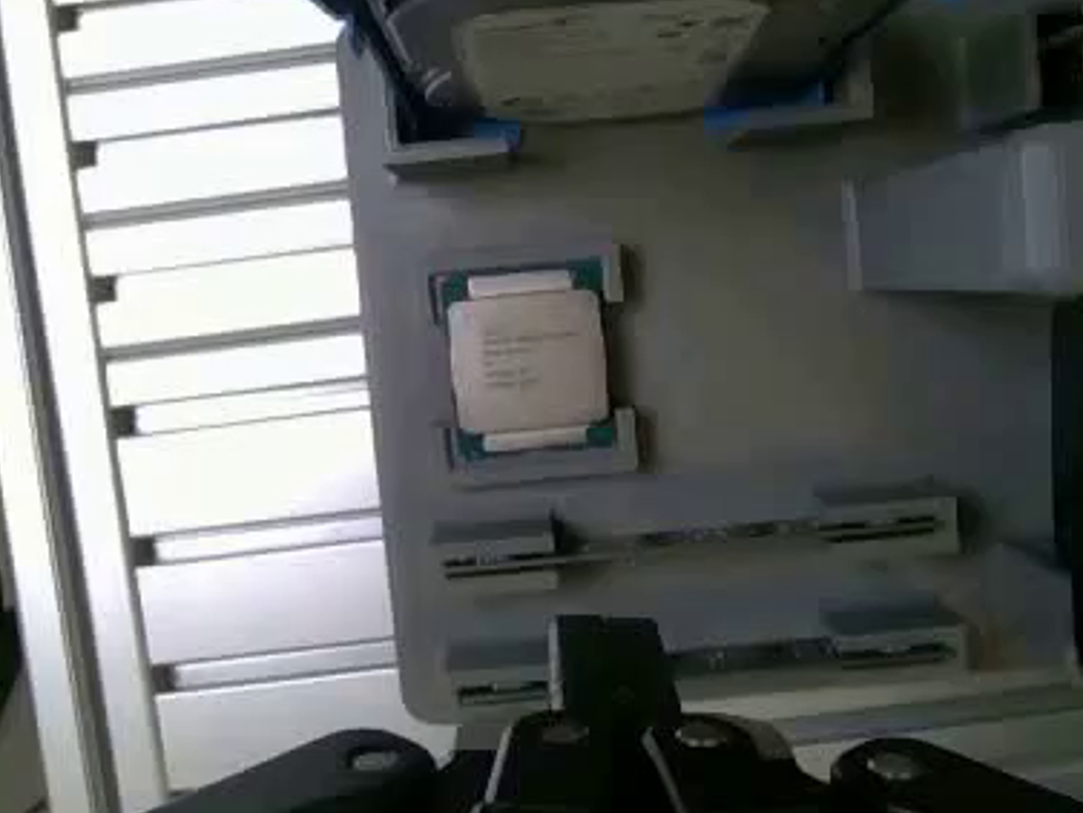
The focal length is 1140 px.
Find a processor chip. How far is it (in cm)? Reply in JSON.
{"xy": [524, 349], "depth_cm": 31.2}
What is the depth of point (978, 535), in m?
0.325
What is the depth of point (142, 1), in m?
0.335
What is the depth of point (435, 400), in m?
0.327
